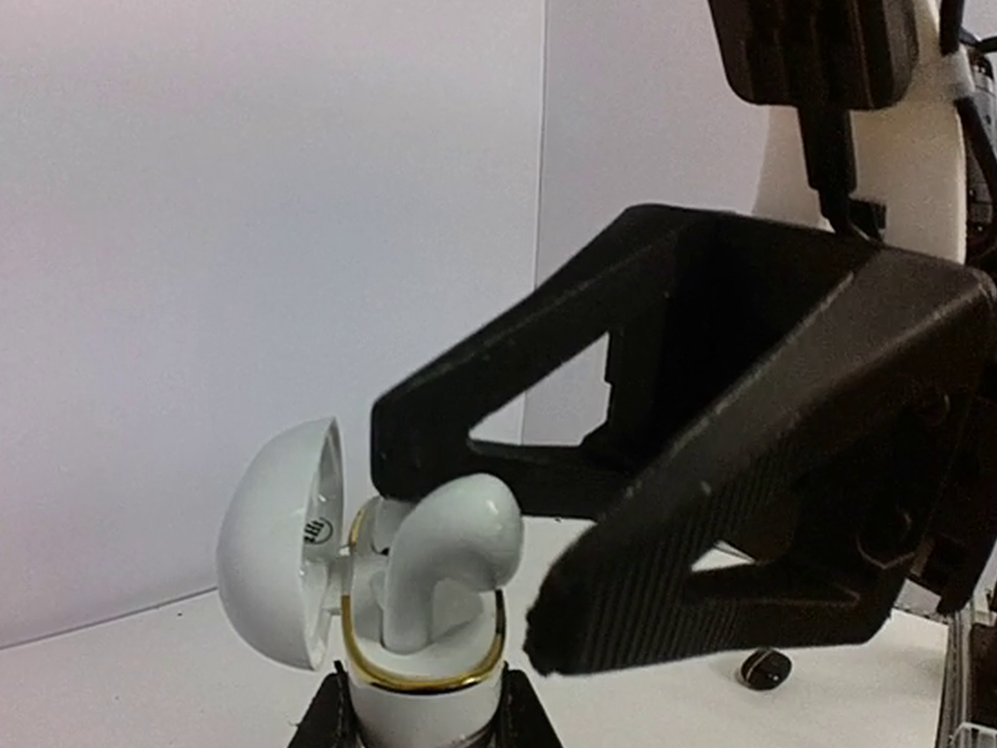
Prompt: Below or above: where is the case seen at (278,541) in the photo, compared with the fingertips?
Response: above

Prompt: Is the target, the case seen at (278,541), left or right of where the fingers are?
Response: left

